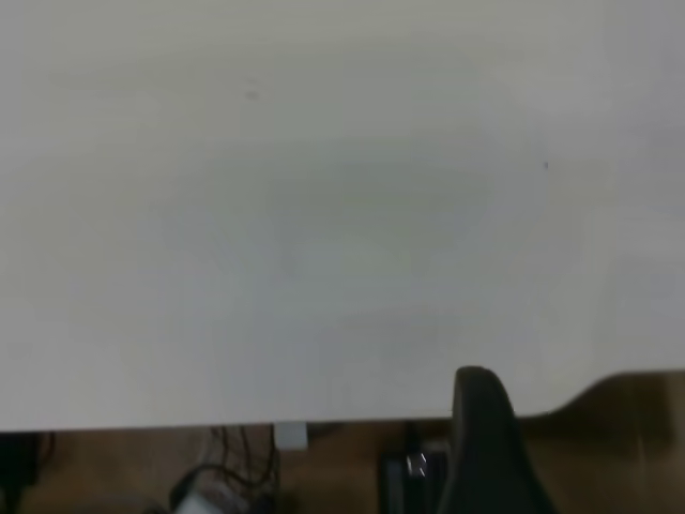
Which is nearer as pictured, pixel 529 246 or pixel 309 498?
pixel 529 246

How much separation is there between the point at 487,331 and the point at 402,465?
73.7 cm

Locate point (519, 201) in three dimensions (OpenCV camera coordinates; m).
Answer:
(0.113, -0.042, 0.438)

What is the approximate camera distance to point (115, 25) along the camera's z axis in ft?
1.63

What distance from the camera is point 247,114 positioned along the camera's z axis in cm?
47.0

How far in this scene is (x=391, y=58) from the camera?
0.47 m

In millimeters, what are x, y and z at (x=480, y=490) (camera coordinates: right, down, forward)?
(17, 29, 85)

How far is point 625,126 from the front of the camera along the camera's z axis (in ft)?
1.46

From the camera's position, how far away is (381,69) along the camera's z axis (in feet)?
1.54

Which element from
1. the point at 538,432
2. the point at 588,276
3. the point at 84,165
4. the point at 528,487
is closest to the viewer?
the point at 528,487

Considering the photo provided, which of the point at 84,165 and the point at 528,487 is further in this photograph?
the point at 84,165

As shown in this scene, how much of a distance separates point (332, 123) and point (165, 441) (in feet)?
2.97

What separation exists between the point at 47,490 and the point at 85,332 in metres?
0.92

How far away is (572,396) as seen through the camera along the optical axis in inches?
15.94

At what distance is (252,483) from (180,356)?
806 millimetres

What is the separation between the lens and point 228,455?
1.18 meters

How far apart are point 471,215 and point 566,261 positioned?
0.07m

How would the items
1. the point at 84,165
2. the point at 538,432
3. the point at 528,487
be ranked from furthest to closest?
1. the point at 538,432
2. the point at 84,165
3. the point at 528,487

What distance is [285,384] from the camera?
1.377ft

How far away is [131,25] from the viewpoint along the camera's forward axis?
495 millimetres

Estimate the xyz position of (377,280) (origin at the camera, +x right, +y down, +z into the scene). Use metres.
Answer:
(0.018, 0.010, 0.432)

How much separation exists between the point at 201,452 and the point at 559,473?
0.63 meters

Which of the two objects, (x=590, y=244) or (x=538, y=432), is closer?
(x=590, y=244)
